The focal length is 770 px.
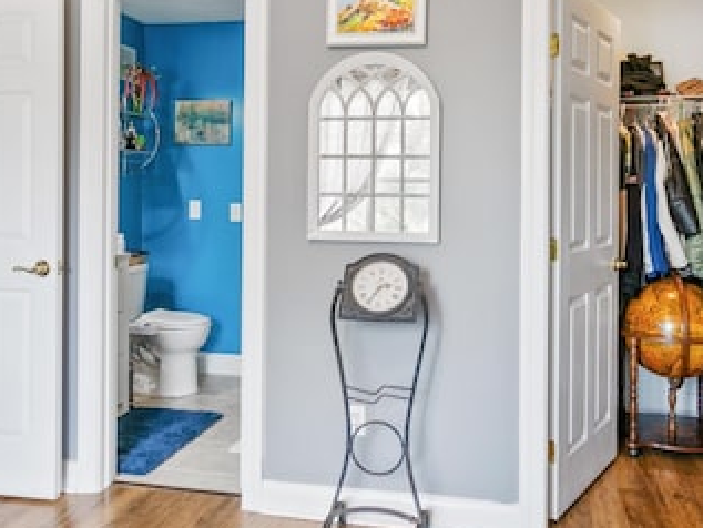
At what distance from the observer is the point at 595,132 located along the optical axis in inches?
122

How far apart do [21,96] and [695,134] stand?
9.76 ft

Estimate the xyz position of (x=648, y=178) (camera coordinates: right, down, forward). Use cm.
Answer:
(141, -41, 360)

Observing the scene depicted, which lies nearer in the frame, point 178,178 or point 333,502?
point 333,502

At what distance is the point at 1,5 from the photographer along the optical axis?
296 centimetres

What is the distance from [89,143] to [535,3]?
5.82 feet

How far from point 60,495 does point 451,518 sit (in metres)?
1.52

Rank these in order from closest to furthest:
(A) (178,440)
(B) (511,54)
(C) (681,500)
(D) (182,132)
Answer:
(B) (511,54) < (C) (681,500) < (A) (178,440) < (D) (182,132)

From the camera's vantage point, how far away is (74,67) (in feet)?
9.97

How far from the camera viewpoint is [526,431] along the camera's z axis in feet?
8.88

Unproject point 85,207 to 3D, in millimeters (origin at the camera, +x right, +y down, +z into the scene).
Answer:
(-1042, -228, 3062)

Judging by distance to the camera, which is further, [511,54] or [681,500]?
[681,500]

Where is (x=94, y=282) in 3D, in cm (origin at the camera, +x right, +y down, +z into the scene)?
(-100, 7, 308)

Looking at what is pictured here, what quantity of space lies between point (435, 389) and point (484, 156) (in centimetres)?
85

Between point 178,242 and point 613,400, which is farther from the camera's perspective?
point 178,242

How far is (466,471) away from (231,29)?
327 cm

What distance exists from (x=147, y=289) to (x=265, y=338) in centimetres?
245

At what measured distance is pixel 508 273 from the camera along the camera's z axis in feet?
8.83

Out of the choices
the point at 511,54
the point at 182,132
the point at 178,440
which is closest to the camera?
the point at 511,54

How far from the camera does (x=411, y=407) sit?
275 cm

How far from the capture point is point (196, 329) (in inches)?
177

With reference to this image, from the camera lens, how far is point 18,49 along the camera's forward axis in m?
2.97

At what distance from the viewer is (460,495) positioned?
9.20 feet
